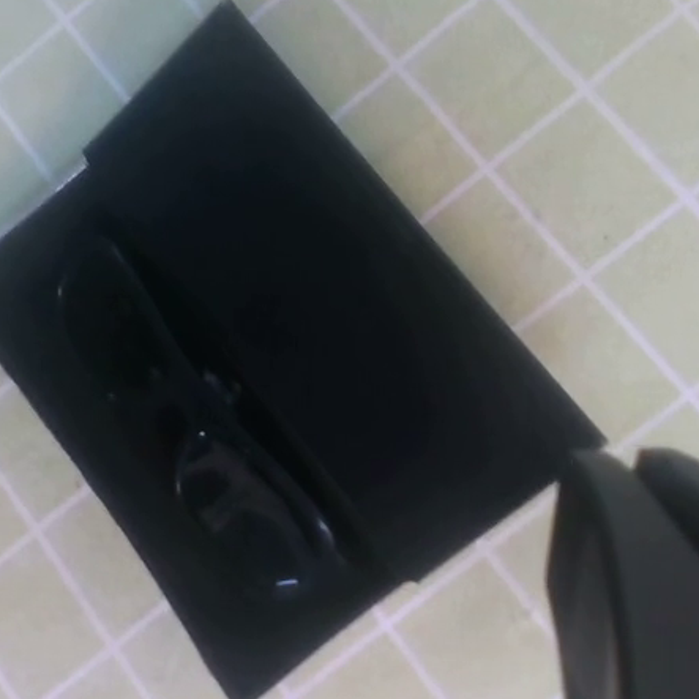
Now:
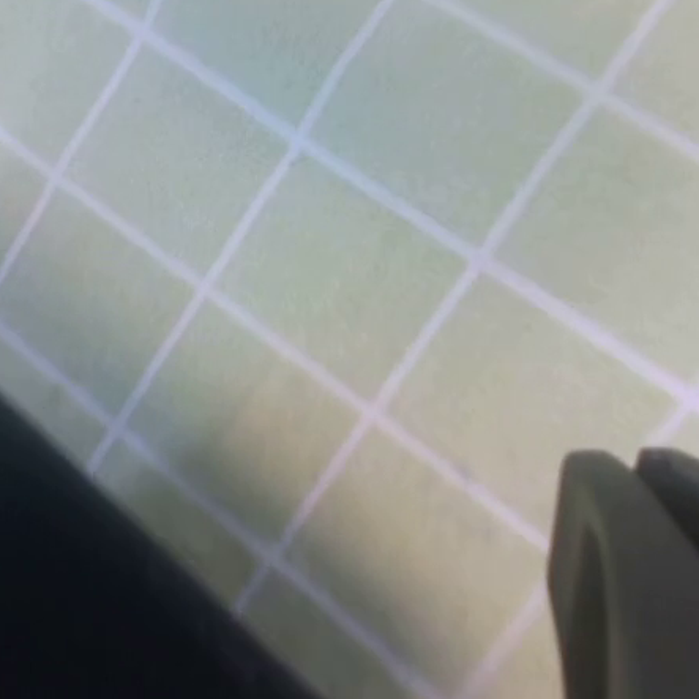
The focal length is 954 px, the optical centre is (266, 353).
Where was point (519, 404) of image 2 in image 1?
[583, 181]
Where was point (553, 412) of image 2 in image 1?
[602, 190]
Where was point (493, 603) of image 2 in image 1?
[532, 295]
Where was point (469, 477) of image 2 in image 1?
[539, 218]
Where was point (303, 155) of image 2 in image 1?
[487, 0]
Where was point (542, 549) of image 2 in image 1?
[572, 269]
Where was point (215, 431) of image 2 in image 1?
[377, 158]
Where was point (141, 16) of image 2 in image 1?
out of view
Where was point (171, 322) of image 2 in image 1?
[366, 82]
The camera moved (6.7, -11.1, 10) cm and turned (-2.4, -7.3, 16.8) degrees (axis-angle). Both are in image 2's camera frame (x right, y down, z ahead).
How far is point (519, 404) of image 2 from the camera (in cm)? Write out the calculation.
Same point in image 1: (583, 181)
Lens distortion: small
Corrected for the turn = (583, 181) rotated by (2.4, 7.3, -16.8) degrees = (652, 22)
Disparity in y = 22 - 404 = -382 px
Pixels from centre = 22 - 353 = -331 px
Depth = (focal length * move down - pixels from centre * move ahead) / disparity = (954 * (-11.1) - (-331) * 10) / (-382) = (-10589.4 - (-3310)) / (-382) = -7279.4 / (-382) = 19.1 cm
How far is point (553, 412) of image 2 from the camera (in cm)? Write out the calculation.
Same point in image 1: (602, 190)
Lens distortion: small
Corrected for the turn = (602, 190) rotated by (2.4, 7.3, -16.8) degrees = (675, 25)
Disparity in y = 25 - 412 = -387 px
Pixels from centre = 25 - 353 = -328 px
Depth = (focal length * move down - pixels from centre * move ahead) / disparity = (954 * (-11.1) - (-328) * 10) / (-387) = (-10589.4 - (-3280)) / (-387) = -7309.4 / (-387) = 18.9 cm
